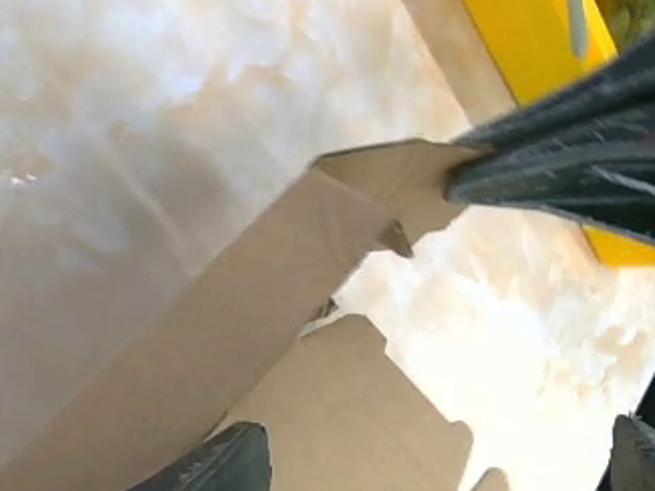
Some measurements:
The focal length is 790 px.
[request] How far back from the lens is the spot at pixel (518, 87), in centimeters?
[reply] 36.5 centimeters
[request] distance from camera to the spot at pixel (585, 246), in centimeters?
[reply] 39.6 centimeters
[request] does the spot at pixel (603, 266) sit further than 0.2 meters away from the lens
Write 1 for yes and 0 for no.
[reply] 1
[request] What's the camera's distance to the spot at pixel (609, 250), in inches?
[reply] 15.3 inches
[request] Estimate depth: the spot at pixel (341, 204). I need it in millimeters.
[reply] 169 millimeters
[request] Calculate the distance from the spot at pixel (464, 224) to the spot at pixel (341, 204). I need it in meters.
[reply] 0.181 meters
